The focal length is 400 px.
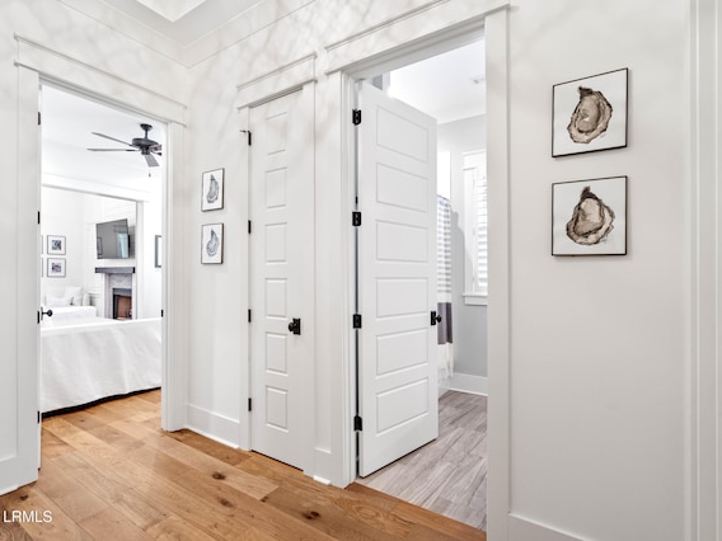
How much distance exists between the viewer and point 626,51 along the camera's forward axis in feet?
5.05

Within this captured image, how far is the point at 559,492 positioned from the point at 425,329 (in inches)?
54.4

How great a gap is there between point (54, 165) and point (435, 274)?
5.23m

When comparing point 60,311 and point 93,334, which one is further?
point 60,311

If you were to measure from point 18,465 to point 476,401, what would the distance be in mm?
3549

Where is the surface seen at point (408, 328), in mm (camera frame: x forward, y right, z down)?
(2751, 329, 398)

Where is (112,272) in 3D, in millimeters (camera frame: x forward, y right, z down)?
(6426, -4007, 30)

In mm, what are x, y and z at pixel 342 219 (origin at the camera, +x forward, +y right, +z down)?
(2332, -107, -301)

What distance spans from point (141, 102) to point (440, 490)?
3.32 m

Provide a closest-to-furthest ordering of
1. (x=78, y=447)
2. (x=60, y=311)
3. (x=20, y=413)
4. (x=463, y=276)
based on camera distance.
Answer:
(x=20, y=413)
(x=78, y=447)
(x=463, y=276)
(x=60, y=311)

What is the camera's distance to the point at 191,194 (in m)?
3.21

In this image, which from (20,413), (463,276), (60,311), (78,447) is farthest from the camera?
(60,311)

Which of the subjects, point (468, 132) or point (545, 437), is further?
point (468, 132)

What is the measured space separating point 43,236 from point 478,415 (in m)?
7.37

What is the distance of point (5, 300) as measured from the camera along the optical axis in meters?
2.26

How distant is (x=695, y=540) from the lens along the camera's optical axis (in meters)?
1.37

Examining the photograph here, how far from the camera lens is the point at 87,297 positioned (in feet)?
22.9

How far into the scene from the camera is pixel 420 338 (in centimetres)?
286

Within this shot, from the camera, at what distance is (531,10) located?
1.72 meters

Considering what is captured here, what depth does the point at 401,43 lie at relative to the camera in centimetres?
207

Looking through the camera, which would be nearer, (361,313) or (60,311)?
(361,313)

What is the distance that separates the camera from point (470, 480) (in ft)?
7.89

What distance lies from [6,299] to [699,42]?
343cm
